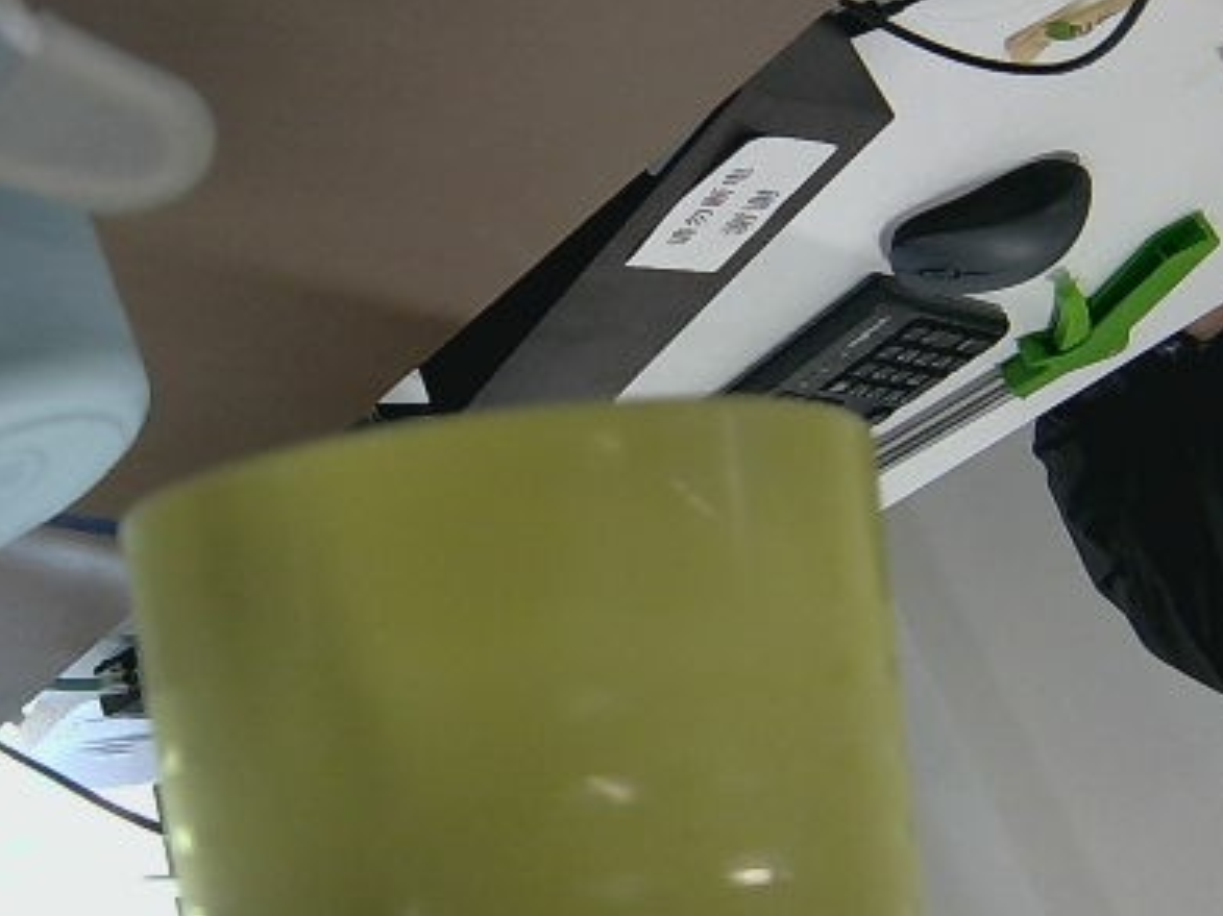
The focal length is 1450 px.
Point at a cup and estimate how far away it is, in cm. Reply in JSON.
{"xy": [523, 698], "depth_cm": 11.0}
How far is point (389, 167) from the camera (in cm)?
42.1
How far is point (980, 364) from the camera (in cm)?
93.0
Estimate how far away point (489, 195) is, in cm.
44.8
